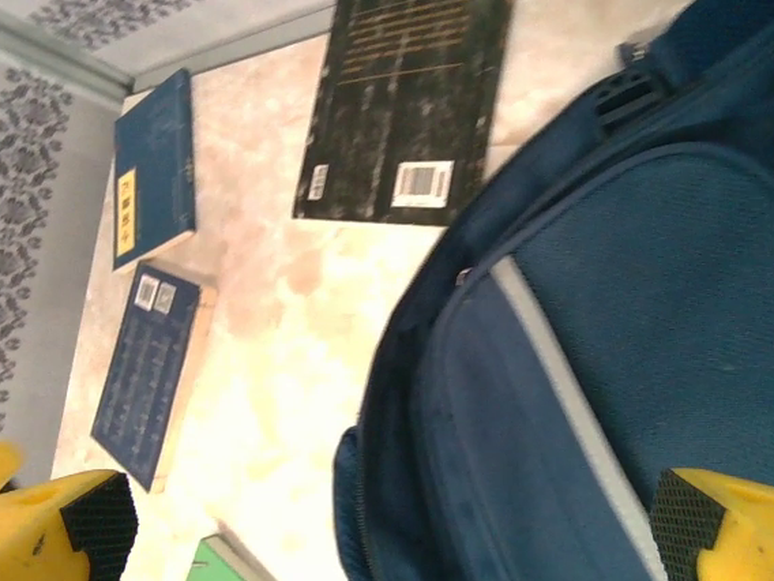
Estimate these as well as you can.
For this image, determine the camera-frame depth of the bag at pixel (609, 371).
Roughly 0.218 meters from the viewpoint.
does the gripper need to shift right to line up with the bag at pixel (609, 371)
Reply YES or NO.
YES
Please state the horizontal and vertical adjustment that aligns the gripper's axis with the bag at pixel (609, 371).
It's 0.089 meters right and 0.050 meters down in the gripper's frame.
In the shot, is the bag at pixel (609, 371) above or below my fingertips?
The bag at pixel (609, 371) appears above the fingertips in the shot.
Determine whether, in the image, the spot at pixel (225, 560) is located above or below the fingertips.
In the image, the spot at pixel (225, 560) is below the fingertips.
